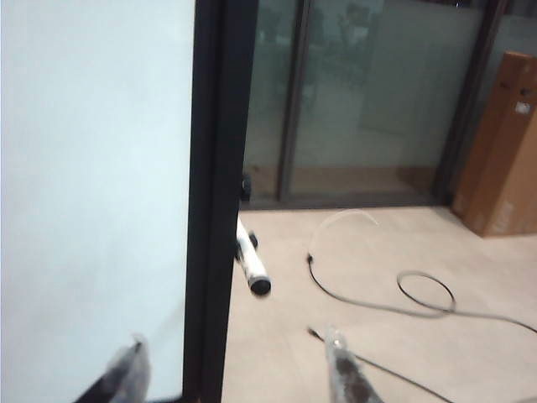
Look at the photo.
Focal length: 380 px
> Would the gripper have to move left or right to meet the whiteboard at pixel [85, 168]?
Left
> How far forward of the tool tip is the whiteboard, along the tool axis (inches)? Roughly is fine. Write numbers in words.
Seven inches
